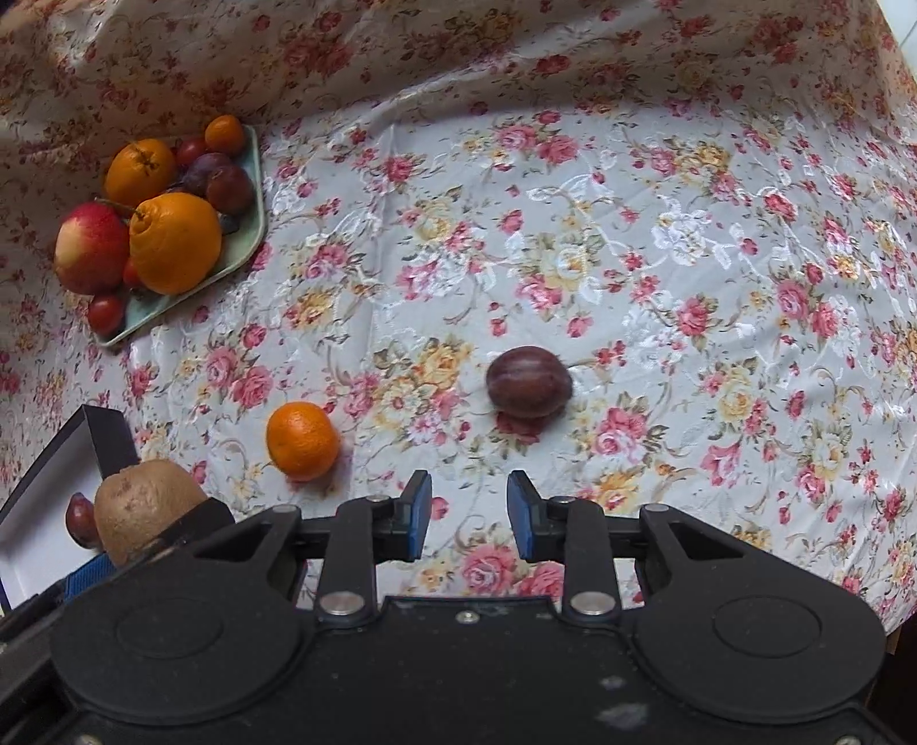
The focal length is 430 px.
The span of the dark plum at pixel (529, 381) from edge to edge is 4.0 centimetres.
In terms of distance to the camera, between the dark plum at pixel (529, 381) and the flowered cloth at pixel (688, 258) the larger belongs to the flowered cloth.
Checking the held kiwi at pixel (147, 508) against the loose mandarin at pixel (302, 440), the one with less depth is the held kiwi.
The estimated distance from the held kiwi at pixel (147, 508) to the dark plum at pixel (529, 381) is 17.9 centimetres.
